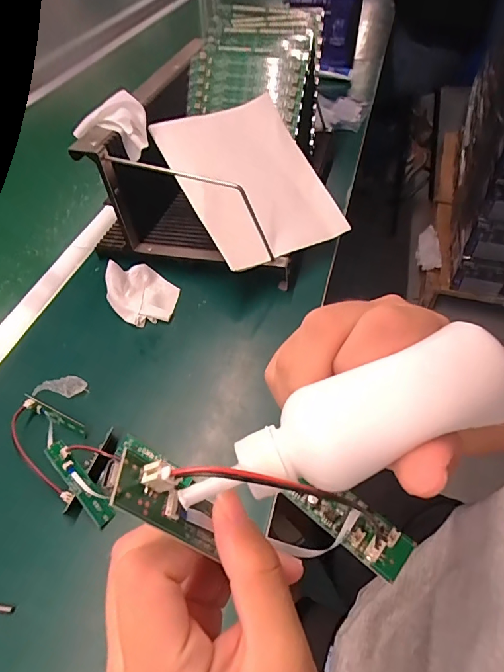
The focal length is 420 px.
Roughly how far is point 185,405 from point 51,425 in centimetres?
13.6

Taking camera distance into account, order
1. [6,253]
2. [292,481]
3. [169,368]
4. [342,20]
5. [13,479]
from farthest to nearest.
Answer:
[342,20], [6,253], [169,368], [13,479], [292,481]

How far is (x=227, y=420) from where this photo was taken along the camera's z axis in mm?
432

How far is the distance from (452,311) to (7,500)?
1.395 meters

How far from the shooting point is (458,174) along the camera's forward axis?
188.1cm

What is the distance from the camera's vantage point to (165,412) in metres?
0.440

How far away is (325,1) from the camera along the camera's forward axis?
959mm

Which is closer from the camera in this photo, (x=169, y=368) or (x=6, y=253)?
(x=169, y=368)

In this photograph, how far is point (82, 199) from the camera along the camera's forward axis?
0.716 meters

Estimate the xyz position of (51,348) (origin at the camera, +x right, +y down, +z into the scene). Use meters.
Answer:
(-0.239, 0.015, 0.498)

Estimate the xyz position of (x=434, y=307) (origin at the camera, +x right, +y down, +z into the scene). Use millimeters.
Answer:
(624, -98, 1419)

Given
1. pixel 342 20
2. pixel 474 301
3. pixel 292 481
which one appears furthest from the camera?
pixel 474 301

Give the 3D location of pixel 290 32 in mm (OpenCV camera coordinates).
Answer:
(58, -456, 624)

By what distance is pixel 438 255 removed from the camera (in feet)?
4.771

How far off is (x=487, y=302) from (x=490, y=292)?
0.049m

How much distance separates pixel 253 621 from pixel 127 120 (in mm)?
525

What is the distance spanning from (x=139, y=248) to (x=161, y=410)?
24.8cm

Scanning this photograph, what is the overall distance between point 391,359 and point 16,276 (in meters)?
0.605

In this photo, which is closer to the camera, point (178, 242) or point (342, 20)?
point (178, 242)

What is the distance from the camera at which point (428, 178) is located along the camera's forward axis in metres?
1.780

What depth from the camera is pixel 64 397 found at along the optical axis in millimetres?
449

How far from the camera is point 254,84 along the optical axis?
611mm

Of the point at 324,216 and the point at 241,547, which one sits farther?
the point at 324,216
